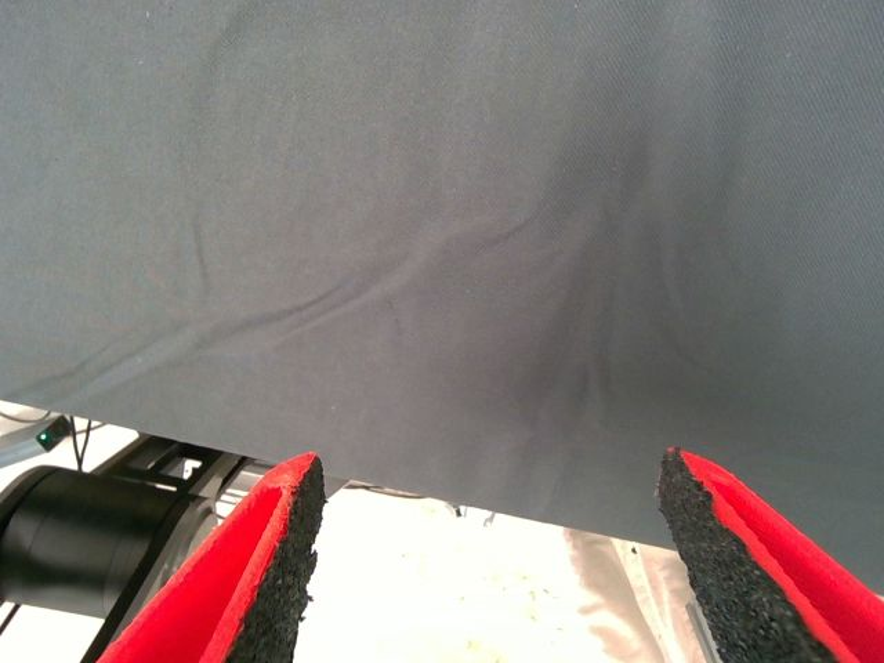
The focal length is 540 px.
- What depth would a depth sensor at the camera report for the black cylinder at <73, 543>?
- 46.0 centimetres
